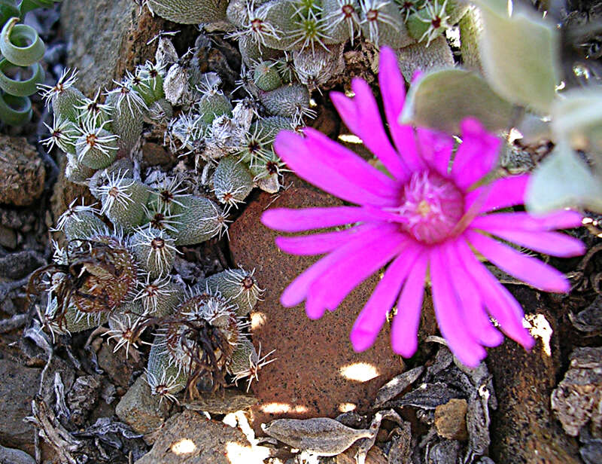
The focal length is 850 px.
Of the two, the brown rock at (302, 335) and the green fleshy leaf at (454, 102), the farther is the brown rock.
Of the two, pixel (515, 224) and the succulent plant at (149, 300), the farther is the succulent plant at (149, 300).
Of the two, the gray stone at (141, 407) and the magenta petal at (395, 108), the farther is the gray stone.
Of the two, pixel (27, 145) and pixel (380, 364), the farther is pixel (27, 145).
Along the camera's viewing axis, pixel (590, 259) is 12.5 cm out.
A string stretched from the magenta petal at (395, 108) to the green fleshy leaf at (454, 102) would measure 0.7 cm.
